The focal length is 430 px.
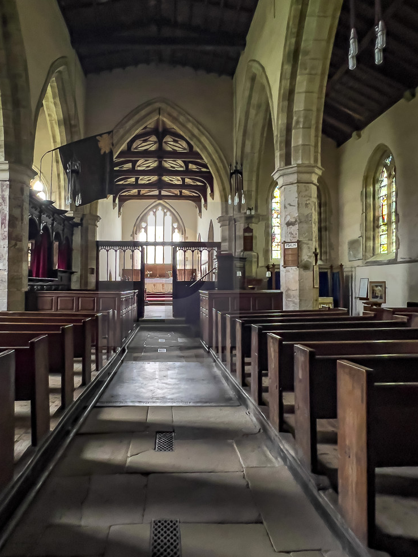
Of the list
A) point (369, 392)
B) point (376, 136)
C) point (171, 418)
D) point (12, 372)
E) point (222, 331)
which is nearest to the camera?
point (369, 392)

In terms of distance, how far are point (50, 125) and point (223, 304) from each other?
6.22 m

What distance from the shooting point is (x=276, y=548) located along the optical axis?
153 centimetres

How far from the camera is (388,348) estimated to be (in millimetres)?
2419

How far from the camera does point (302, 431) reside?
6.81 ft

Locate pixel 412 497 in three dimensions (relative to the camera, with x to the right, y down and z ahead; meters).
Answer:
(0.81, 0.88, 1.86)

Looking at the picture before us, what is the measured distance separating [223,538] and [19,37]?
22.6 ft

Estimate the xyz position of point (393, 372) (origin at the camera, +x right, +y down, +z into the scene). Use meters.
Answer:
(0.76, 0.39, 1.88)

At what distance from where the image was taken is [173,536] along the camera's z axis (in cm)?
156

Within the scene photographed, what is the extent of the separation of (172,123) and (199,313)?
20.5 ft

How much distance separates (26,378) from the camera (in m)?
2.12

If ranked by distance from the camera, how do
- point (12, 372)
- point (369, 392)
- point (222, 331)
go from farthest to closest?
point (222, 331) → point (12, 372) → point (369, 392)

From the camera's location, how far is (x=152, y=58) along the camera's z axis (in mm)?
11037

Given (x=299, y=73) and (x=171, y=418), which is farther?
(x=299, y=73)

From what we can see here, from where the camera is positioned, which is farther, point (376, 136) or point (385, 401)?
point (376, 136)

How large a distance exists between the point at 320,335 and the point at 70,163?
648cm

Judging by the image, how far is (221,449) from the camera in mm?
2401

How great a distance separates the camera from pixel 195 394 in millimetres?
3553

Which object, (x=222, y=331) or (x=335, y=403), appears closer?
(x=335, y=403)

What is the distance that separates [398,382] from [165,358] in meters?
3.91

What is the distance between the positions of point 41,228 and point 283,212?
4.64 metres

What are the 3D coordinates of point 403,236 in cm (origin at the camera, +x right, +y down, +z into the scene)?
(403, -90, 936)

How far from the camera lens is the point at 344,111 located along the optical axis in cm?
1098
